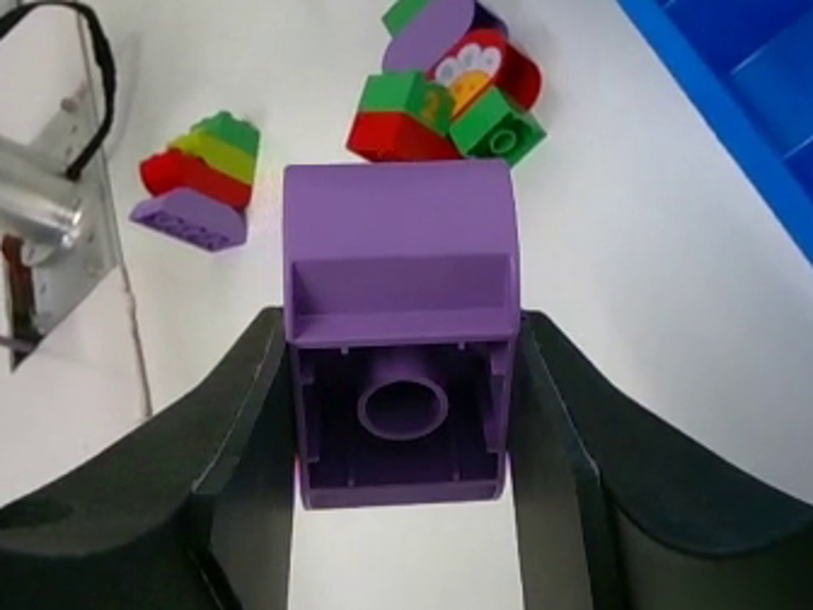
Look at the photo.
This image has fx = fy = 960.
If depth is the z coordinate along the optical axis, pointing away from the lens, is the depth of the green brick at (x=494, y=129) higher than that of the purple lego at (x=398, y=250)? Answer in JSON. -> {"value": "yes"}
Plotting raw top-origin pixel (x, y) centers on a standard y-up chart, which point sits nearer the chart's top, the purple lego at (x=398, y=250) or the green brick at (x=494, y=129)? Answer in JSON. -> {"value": "the purple lego"}
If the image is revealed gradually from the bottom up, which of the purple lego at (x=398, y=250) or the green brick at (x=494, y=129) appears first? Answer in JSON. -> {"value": "the purple lego"}
